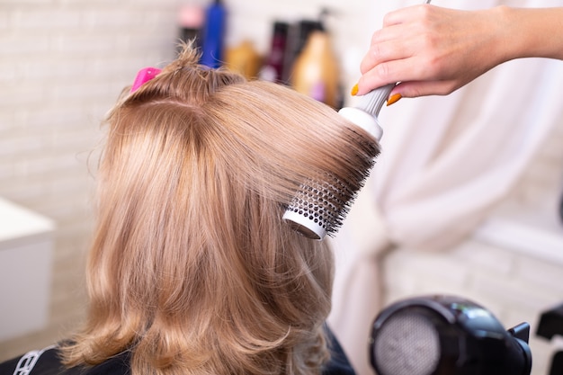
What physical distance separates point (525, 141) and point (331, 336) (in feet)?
2.58

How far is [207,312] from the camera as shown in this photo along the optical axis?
85 centimetres

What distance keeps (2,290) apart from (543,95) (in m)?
1.25

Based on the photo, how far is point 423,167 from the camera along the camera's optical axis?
5.73ft

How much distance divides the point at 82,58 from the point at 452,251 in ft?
3.74

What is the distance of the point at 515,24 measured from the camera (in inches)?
33.1

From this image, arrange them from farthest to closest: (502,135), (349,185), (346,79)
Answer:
(346,79) → (502,135) → (349,185)

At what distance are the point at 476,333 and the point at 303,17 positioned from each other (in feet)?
4.91

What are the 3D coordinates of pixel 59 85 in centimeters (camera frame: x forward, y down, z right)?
(190, -28, -61)

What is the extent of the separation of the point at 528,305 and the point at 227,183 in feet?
3.89

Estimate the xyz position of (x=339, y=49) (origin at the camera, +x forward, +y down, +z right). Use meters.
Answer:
(2.01, -0.40, 0.17)

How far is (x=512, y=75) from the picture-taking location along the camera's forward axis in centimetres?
161

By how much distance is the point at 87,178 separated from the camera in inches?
80.0

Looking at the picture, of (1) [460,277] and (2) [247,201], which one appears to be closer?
(2) [247,201]

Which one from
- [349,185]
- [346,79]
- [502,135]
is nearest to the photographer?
[349,185]

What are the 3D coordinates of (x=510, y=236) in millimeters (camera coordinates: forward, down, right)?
(1711, 122, 564)

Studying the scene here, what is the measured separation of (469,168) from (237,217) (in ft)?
3.43

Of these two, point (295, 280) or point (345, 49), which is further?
point (345, 49)

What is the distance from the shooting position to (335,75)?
6.50ft

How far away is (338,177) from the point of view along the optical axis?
763 millimetres

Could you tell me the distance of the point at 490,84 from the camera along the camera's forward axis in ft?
5.47

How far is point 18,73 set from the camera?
1.78 meters
